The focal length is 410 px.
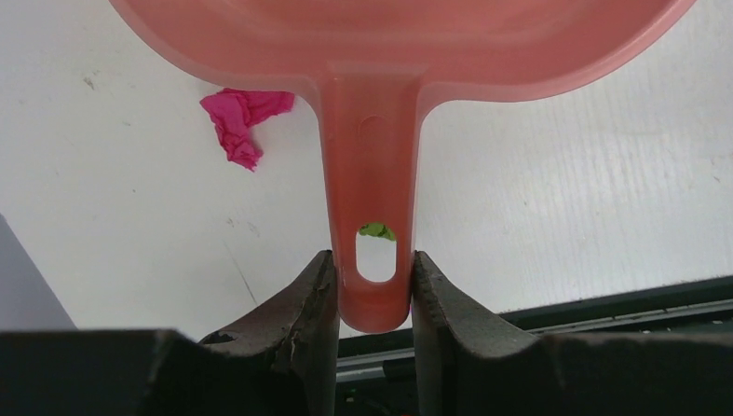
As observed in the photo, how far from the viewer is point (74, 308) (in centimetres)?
40.1

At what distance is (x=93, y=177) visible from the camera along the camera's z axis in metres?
0.338

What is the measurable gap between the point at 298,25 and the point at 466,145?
172 millimetres

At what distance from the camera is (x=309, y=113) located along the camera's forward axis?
27.8 cm

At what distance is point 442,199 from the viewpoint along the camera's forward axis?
27.9cm

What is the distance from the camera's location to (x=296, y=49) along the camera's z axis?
10.9 centimetres

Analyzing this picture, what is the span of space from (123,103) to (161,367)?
1.092 ft

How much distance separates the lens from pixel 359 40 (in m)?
0.109

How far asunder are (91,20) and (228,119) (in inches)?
4.78

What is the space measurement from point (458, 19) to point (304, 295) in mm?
83

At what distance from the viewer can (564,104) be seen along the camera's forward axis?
242mm

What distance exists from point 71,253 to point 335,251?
362 mm

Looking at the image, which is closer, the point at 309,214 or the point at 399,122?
the point at 399,122

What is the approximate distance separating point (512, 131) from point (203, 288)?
282mm

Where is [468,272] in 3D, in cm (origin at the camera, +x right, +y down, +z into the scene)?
(7.5, 4.8, 29.5)

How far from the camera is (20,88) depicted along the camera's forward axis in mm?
322

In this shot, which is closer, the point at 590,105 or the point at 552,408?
the point at 552,408

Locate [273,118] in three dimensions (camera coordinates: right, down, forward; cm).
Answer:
(-6.5, -6.2, 28.6)

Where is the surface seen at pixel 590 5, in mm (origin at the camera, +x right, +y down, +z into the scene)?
(54, -49, 95)

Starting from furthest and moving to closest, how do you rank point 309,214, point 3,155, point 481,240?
point 3,155, point 309,214, point 481,240

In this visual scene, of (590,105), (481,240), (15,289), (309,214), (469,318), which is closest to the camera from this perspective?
(469,318)

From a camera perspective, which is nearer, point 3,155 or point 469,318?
point 469,318

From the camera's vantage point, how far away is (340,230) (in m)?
0.119
